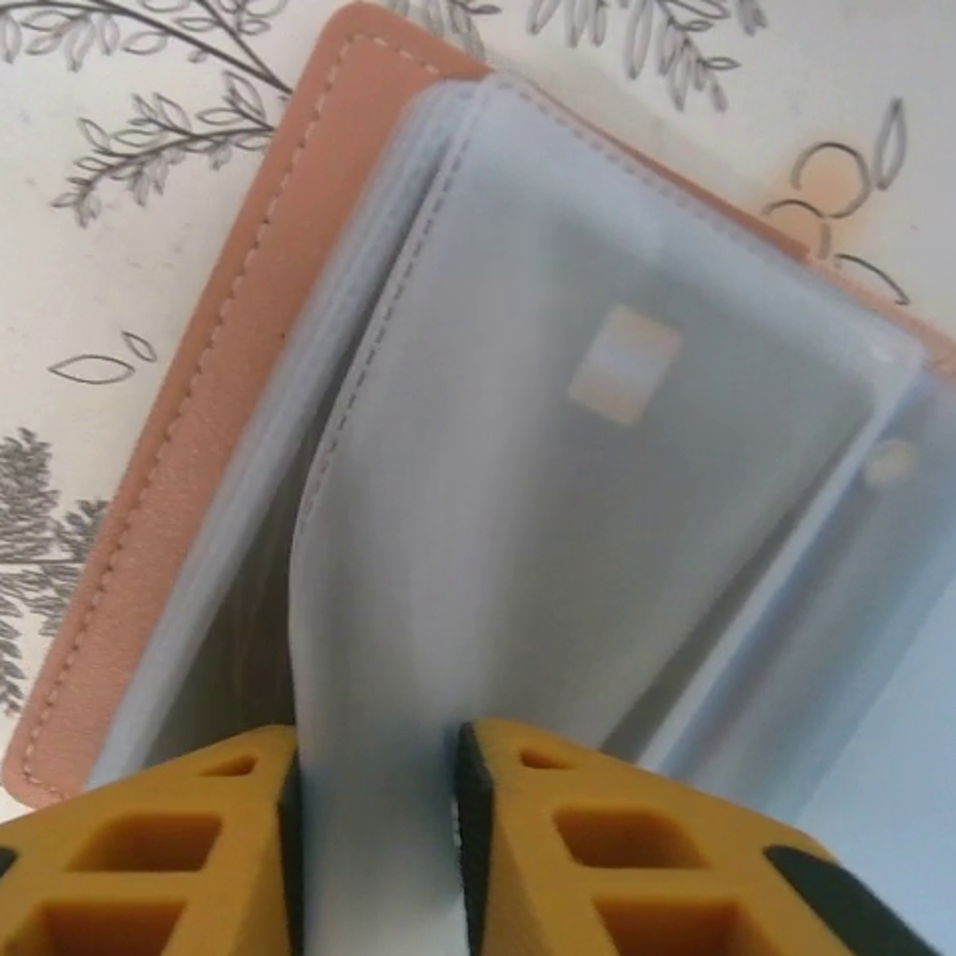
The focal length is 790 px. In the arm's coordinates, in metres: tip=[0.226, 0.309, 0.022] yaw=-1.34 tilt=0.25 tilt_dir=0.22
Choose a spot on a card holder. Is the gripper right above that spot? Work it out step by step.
Card holder: at (192, 480)
Spot straight below the gripper: (387, 762)
Gap right in the picture: about -0.023 m
Gap up in the picture: about 0.033 m
Picture right, in the arm's axes = (cos(yaw), sin(yaw)) = (cos(-1.34), sin(-1.34)) = (0.229, -0.973)
Picture up, in the arm's axes = (-sin(yaw), cos(yaw)) = (0.973, 0.229)
Move = gap right * picture right + gap up * picture up = -0.023 * (0.229, -0.973) + 0.033 * (0.973, 0.229) = (0.027, 0.030) m
Goal = tip + move = (0.226, 0.309) + (0.027, 0.030) = (0.253, 0.339) m
Length of the move = sqrt(0.027^2 + 0.030^2) = 0.040 m
Lined up (within 0.02 m)? 0.040 >= 0.02, so no
